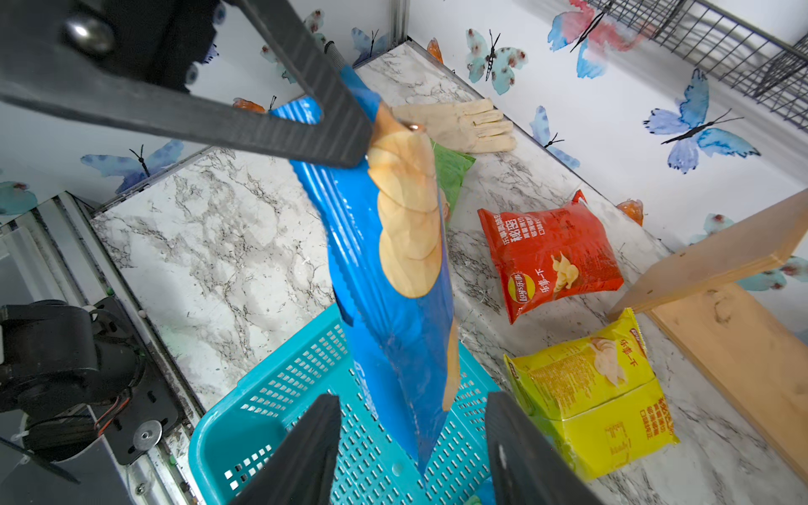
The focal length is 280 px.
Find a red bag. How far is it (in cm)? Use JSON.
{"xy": [551, 249], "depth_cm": 41.1}
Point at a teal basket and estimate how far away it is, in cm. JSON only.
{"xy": [240, 432], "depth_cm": 30.5}
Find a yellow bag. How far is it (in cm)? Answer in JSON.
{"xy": [587, 390], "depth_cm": 34.3}
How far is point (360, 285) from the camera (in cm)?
8.5
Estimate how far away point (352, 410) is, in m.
0.37
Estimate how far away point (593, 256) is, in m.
0.42
